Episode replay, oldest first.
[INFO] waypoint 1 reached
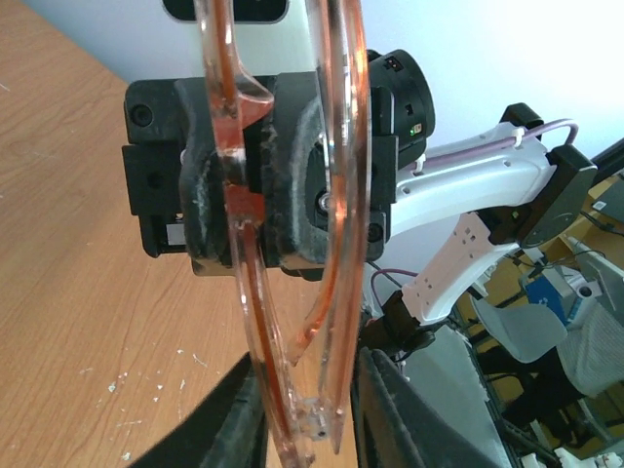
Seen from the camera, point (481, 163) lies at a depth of 12 in.
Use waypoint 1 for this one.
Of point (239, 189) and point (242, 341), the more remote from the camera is point (242, 341).
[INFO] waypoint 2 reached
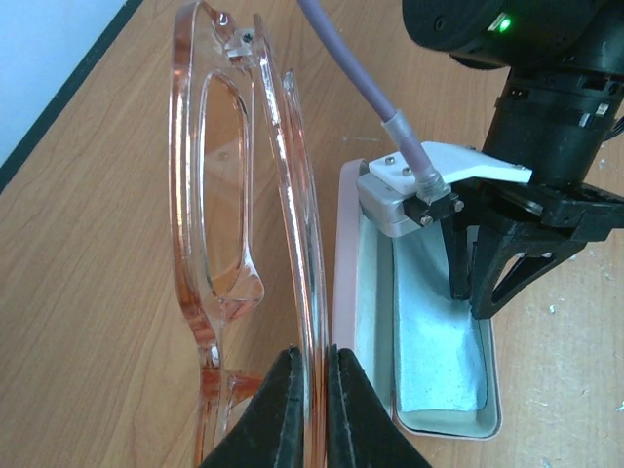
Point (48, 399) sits 10 in from the camera.
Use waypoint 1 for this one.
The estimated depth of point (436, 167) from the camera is 12 in.
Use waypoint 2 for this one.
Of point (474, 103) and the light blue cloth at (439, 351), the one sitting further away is point (474, 103).
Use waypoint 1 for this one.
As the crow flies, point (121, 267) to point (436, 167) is 13 in.
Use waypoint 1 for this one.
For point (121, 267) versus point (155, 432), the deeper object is point (121, 267).
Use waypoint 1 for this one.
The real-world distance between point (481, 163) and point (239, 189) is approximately 12 in.
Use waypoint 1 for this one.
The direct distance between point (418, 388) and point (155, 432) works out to 21 in.
